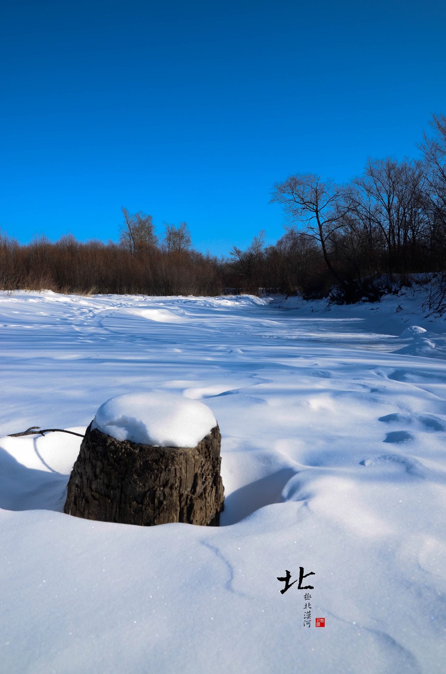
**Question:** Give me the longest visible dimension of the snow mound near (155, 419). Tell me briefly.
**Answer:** close to 31.0 cm

